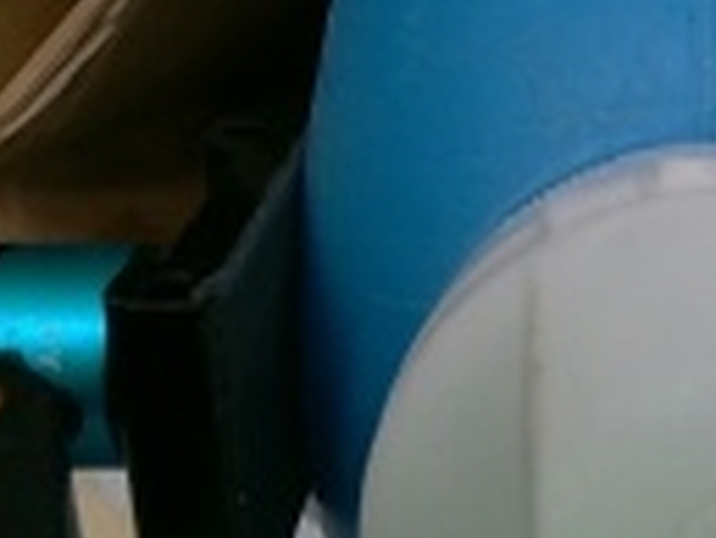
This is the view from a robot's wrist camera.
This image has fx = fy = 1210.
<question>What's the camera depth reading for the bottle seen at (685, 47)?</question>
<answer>0.076 m</answer>
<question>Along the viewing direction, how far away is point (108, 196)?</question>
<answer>0.160 m</answer>
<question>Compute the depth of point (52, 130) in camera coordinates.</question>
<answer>0.145 m</answer>
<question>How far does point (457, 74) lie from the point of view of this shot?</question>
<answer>0.082 m</answer>
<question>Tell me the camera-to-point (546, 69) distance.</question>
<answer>0.079 m</answer>
